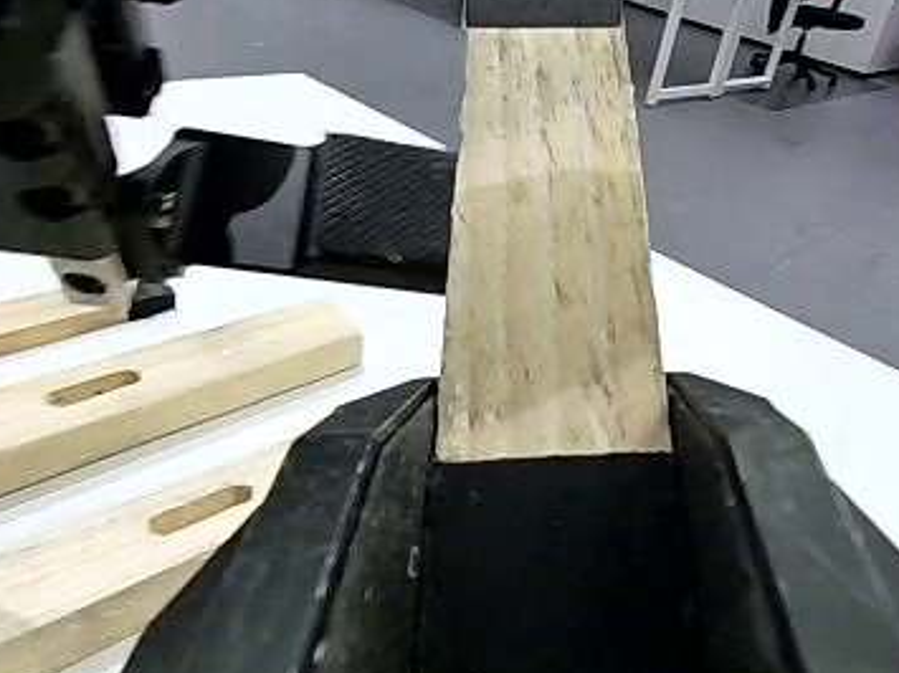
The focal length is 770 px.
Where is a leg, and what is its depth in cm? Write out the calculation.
Location: (550, 201)
Edges: (450, 244), (650, 240)
Apparent span = sqrt((650 - 450)^2 + (244 - 240)^2) = 200 px
Real span: about 2.8 cm
Depth = focal length * real span / apparent span = 770 * 2.8 / 200 = 10.8 cm
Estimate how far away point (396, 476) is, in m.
0.076
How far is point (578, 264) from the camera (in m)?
0.103
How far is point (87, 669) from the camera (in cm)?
21.6
